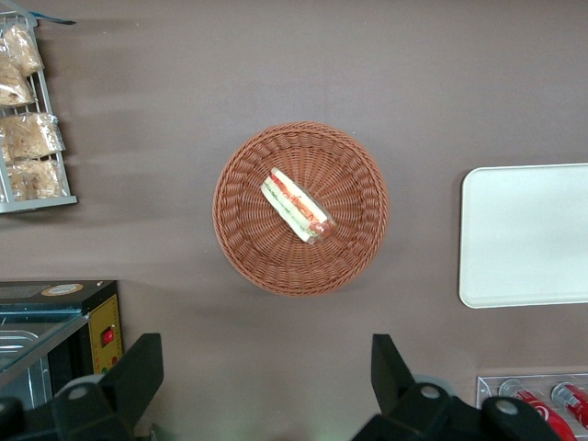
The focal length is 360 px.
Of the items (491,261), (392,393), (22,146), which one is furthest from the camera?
(491,261)

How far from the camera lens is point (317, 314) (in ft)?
2.146

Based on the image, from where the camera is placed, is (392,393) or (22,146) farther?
(22,146)

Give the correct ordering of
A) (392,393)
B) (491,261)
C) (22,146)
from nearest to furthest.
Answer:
(392,393)
(22,146)
(491,261)

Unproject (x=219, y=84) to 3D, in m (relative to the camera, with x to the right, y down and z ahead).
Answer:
(-0.128, -0.234, 0.589)

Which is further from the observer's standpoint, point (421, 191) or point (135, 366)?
point (421, 191)

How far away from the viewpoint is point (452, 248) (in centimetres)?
64.1

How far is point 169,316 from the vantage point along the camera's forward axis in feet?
2.138

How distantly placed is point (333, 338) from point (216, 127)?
1.419 ft

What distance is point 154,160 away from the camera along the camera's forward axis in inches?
23.90

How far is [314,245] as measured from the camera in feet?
2.032

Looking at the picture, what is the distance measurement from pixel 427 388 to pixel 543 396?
2.548 ft

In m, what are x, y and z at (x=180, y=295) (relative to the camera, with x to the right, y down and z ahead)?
(-0.211, 0.127, 0.645)

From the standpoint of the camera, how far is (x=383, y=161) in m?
0.616

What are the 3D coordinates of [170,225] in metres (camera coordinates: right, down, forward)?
(-0.222, 0.000, 0.626)

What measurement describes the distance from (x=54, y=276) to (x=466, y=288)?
2.438 ft

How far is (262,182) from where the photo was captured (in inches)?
23.58

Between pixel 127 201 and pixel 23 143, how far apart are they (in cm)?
16.8

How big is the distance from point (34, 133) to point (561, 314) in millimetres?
962

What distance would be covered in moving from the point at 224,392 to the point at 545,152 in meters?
0.725

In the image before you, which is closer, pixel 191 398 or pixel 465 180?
pixel 465 180

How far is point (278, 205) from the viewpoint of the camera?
0.563 metres

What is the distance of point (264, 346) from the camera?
66.0 cm
